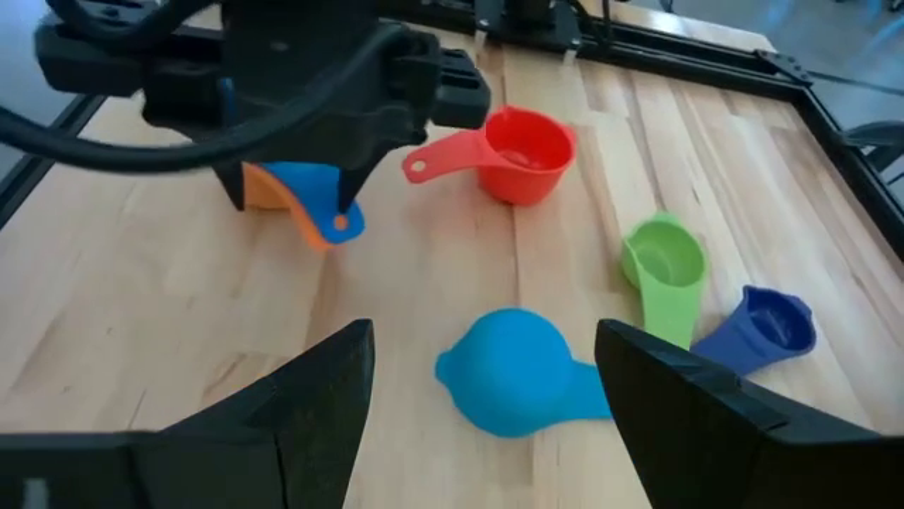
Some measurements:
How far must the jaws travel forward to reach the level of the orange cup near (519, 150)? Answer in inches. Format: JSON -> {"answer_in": 12.4}
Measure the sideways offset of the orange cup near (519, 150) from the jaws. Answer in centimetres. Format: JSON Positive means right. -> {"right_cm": 5.0}
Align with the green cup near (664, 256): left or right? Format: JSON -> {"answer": "right"}
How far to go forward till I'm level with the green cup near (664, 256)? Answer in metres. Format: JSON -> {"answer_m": 0.239}
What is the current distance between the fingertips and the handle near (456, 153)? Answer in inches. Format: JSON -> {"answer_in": 9.9}
